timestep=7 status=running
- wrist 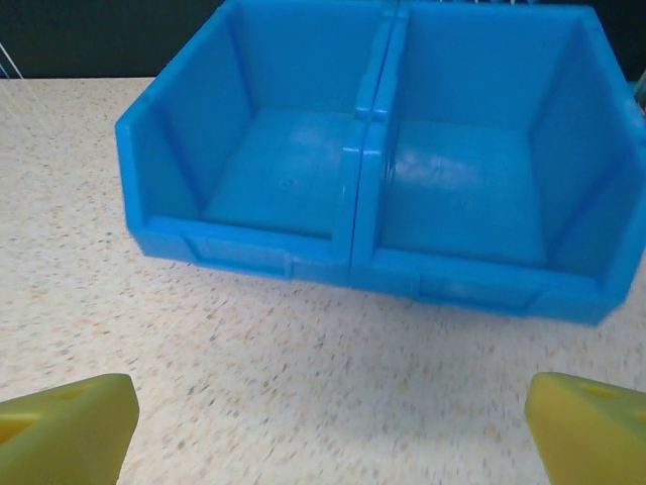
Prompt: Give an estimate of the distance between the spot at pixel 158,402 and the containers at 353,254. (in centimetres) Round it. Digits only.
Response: 15

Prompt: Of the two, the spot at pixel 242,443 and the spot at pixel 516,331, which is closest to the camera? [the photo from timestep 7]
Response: spot at pixel 242,443

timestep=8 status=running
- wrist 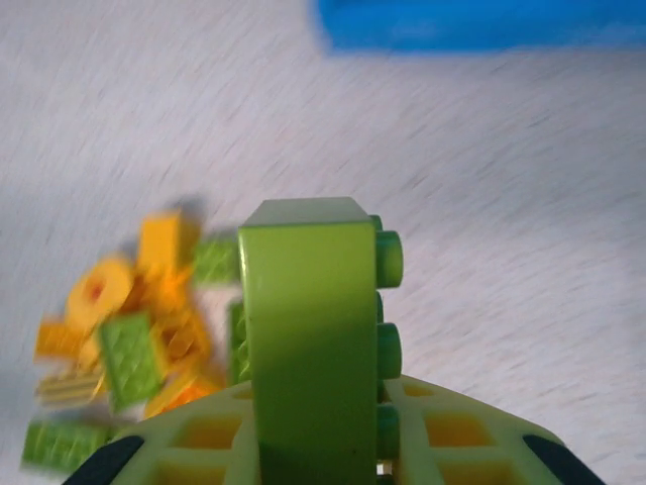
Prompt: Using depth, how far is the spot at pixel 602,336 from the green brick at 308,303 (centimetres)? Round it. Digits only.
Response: 22

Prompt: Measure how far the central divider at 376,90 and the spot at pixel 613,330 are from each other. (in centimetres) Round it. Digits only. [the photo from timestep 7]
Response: 22

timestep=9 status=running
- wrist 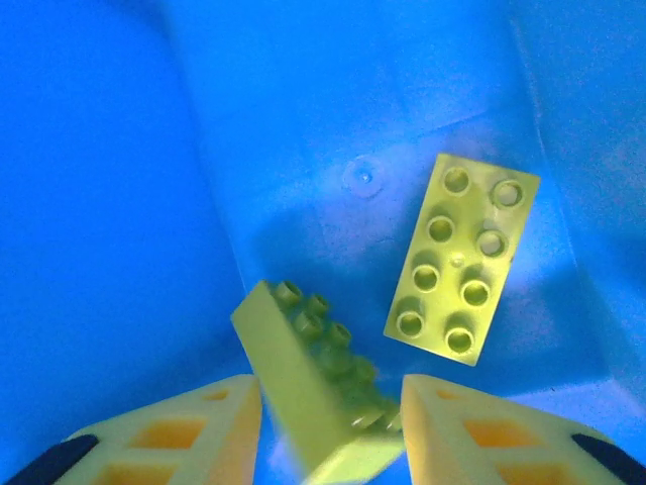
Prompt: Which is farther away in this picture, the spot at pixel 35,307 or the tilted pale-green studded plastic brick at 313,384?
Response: tilted pale-green studded plastic brick at 313,384

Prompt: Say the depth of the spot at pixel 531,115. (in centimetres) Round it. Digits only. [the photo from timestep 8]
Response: 25

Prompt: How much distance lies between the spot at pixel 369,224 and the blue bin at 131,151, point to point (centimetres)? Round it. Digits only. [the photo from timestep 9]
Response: 9

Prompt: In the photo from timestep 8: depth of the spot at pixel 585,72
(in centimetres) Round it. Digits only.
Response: 24

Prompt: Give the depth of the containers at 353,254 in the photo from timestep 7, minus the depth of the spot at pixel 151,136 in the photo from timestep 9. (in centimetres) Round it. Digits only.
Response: 9

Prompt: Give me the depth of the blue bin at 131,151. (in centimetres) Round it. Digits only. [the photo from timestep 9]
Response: 13

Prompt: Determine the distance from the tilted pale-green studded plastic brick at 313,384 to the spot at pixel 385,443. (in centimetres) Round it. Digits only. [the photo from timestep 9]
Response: 3

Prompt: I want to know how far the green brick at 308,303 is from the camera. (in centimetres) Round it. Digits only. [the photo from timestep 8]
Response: 6

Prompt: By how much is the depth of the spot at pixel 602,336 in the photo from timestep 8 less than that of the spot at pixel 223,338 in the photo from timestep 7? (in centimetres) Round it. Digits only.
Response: 6

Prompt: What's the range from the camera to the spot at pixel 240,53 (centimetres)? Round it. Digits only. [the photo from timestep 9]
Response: 16

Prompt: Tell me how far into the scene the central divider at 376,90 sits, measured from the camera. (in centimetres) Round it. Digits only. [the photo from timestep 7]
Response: 25

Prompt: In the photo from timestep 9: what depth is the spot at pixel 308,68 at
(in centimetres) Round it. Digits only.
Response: 15

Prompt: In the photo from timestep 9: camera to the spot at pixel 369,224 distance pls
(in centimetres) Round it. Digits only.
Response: 15

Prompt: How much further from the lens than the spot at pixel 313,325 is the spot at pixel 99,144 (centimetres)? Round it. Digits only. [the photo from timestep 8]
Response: 29

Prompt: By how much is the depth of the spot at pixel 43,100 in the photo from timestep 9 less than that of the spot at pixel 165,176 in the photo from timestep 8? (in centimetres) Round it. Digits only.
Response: 22

